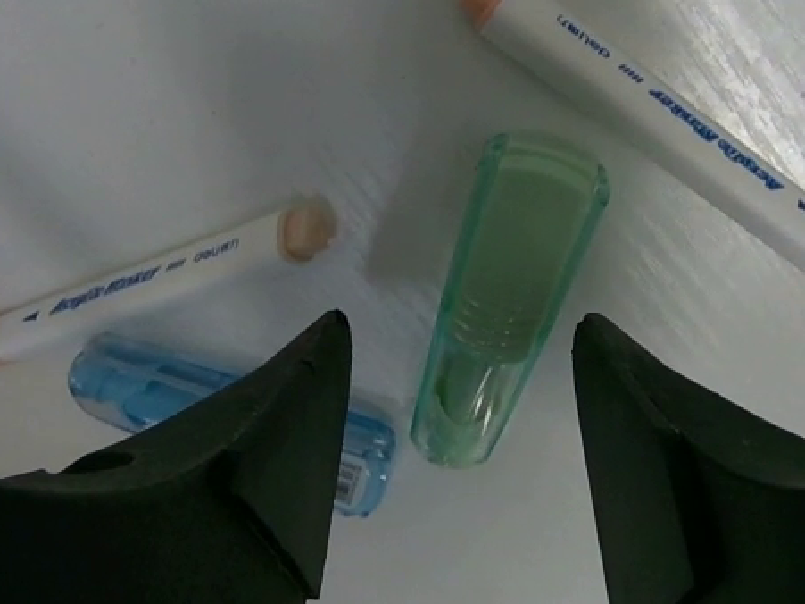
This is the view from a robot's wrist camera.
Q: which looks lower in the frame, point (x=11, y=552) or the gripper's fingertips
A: Point (x=11, y=552).
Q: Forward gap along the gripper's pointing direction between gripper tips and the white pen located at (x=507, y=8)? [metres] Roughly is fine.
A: ~0.04 metres.
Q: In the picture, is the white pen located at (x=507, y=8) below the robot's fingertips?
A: No.
